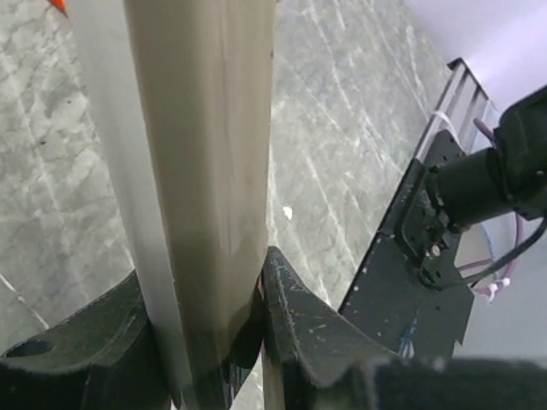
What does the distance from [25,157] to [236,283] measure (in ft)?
0.632

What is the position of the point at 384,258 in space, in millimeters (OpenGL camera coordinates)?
(88, -42, -420)

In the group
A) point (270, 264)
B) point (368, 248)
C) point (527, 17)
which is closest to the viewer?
point (270, 264)

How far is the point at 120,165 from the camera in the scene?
6.0 cm

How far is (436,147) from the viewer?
1.799 feet

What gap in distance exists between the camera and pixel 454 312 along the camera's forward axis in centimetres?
46.3

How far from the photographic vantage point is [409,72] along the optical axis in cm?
59.2

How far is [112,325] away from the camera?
0.087m

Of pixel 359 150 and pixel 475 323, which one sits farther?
pixel 475 323

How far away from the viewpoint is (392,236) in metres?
0.438

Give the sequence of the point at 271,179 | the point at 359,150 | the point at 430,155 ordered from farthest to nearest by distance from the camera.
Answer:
the point at 430,155, the point at 359,150, the point at 271,179

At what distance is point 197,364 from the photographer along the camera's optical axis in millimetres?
97

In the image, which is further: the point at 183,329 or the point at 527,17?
the point at 527,17

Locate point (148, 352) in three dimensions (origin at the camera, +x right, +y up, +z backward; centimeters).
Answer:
(-2.1, -2.5, -8.7)

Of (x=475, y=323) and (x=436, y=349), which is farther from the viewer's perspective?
(x=475, y=323)

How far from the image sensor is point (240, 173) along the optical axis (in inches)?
2.79

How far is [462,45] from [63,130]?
1.980 ft

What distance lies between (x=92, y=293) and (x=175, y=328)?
0.559 ft

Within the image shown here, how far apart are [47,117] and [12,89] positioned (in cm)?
2.1

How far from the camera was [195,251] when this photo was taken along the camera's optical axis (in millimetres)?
73

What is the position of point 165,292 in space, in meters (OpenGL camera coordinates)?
(-0.017, -0.014, -0.080)

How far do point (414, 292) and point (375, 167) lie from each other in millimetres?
112

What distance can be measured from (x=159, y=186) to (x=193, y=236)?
1.1cm
